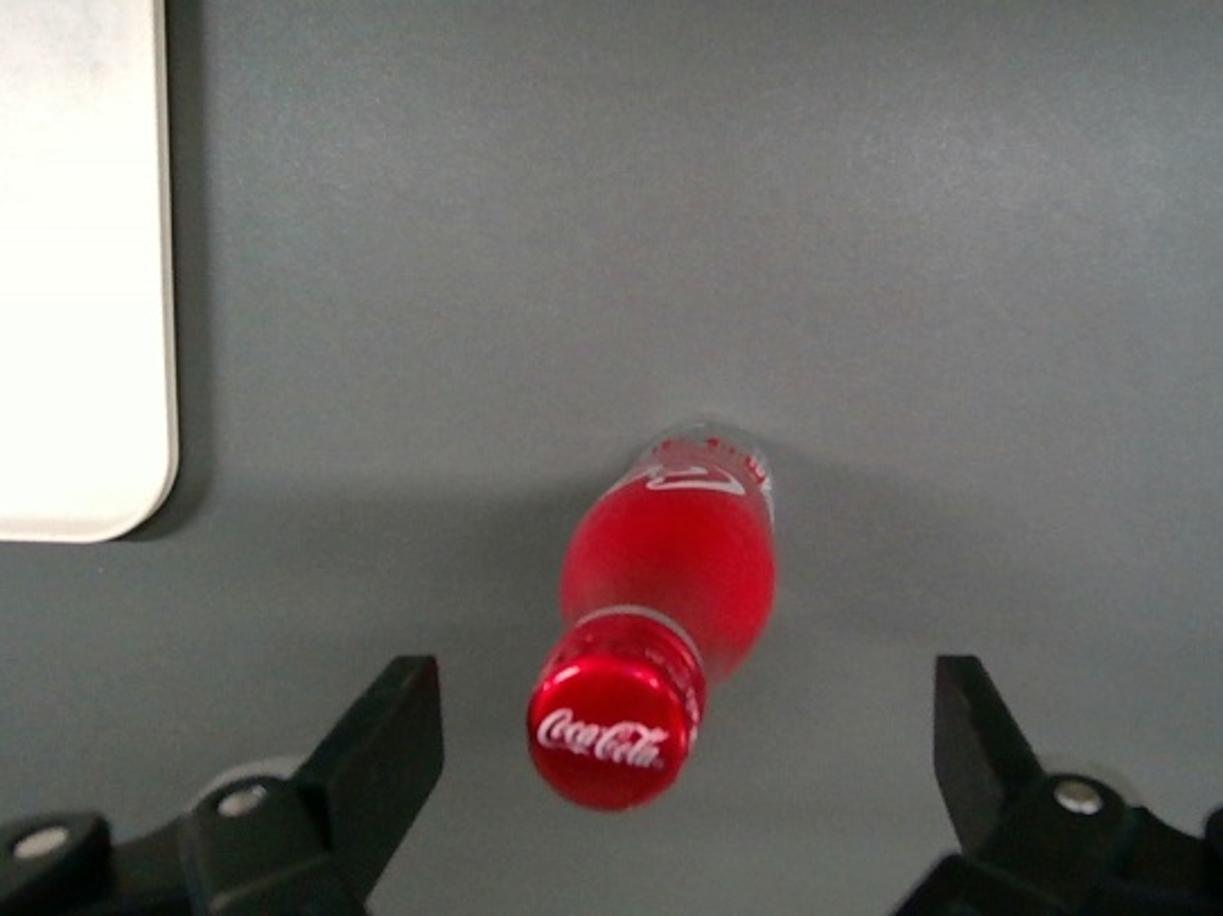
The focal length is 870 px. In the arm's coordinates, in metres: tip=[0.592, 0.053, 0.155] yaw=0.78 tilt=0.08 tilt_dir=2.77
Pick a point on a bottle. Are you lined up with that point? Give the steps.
Bottle: pixel (664, 610)
Going straight down, the gripper lands at: (677, 674)
Offset right in the image ≈ -0.004 m
Offset up in the image ≈ 0.009 m
Image right, in the arm's axes = (cos(yaw), sin(yaw)) = (cos(0.78), sin(0.78)) = (0.711, 0.703)
Image up, in the arm's axes = (-sin(yaw), cos(yaw)) = (-0.703, 0.711)
Move = offset right × image right + offset up × image up = -0.004 × (0.711, 0.703) + 0.009 × (-0.703, 0.711) = (-0.009, 0.004) m
New position = tip + move = (0.592, 0.053) + (-0.009, 0.004) = (0.583, 0.057) m
Distance to move = √((-0.009)² + 0.004²) = 0.010 m
Lined up (within 0.02 m)? 0.010 < 0.02, so yes
